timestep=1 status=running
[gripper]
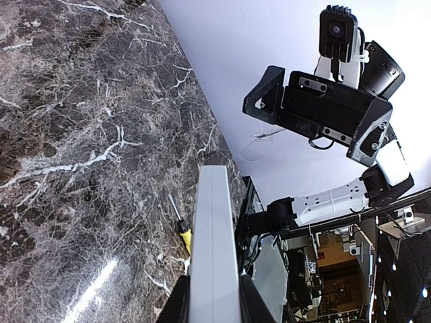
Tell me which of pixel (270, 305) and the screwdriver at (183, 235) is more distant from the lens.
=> pixel (270, 305)
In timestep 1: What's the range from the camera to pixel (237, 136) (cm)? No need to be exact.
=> 75
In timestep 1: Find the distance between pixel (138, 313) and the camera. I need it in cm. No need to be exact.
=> 24
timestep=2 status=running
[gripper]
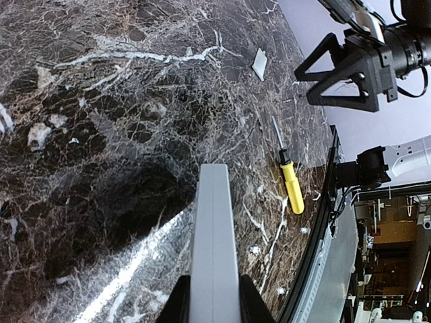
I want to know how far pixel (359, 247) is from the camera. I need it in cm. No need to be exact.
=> 278
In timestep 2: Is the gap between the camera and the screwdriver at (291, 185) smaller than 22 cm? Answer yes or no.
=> No
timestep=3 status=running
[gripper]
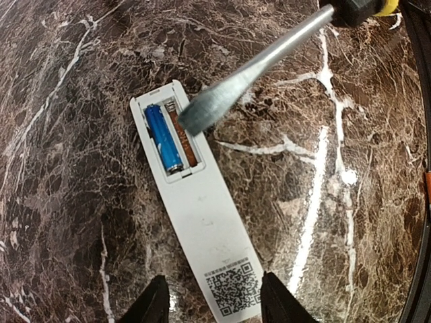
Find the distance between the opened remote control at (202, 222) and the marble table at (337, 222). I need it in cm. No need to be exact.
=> 9
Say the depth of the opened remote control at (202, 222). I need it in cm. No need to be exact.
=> 12
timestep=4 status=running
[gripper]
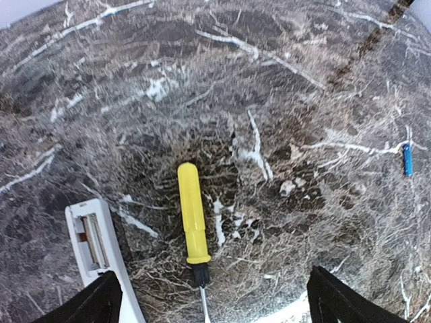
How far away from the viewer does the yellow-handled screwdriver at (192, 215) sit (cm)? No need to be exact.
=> 18
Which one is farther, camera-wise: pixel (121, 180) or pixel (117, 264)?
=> pixel (121, 180)
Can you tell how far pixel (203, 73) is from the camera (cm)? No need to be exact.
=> 23
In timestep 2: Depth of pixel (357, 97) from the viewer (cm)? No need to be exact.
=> 20
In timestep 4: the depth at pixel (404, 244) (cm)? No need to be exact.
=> 20
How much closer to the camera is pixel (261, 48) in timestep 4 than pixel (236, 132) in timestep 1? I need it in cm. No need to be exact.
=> 50
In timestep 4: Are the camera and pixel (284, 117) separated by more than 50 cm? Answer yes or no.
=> No
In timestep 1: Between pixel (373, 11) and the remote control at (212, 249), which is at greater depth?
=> pixel (373, 11)
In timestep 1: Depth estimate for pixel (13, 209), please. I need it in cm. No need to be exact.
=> 15
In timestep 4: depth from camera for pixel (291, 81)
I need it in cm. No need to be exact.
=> 24
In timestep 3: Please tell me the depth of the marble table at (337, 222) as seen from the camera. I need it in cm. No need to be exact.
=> 13
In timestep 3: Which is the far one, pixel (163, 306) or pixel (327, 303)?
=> pixel (327, 303)
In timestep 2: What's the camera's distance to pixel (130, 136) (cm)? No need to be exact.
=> 15
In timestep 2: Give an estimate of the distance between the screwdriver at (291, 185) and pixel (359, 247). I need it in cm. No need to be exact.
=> 348
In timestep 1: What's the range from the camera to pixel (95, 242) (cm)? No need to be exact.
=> 22
